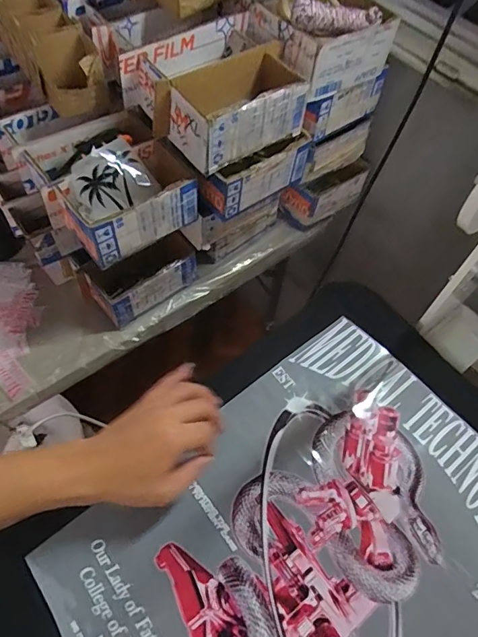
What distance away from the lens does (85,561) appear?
0.426m

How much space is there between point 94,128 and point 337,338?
1.382 feet

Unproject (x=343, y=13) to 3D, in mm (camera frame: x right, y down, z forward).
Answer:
(134, -392, 578)

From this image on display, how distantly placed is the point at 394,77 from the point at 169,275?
1.539ft

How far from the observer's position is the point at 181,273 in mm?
721

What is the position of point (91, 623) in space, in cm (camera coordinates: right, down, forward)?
(-13.2, 27.3, 40.1)

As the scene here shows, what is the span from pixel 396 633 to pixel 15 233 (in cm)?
68.7

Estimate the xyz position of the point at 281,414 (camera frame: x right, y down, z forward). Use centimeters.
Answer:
(4.8, 10.9, 51.2)

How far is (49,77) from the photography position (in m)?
0.610

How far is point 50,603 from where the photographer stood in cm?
40.5

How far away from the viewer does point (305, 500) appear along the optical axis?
1.531ft

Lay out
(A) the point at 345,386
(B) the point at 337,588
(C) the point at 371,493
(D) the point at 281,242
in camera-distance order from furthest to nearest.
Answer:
(D) the point at 281,242, (A) the point at 345,386, (C) the point at 371,493, (B) the point at 337,588

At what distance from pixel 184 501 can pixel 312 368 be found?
21.0 cm

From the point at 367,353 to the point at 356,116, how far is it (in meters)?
0.409

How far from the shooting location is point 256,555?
43.6cm

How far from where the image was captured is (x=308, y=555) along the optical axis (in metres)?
0.440

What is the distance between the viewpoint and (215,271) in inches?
30.96

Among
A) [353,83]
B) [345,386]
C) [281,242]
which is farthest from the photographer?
[281,242]

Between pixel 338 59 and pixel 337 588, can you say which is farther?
pixel 338 59

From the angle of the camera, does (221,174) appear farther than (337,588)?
Yes

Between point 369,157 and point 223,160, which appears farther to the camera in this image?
point 369,157

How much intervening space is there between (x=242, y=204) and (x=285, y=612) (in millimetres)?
480

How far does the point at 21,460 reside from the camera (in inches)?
14.99
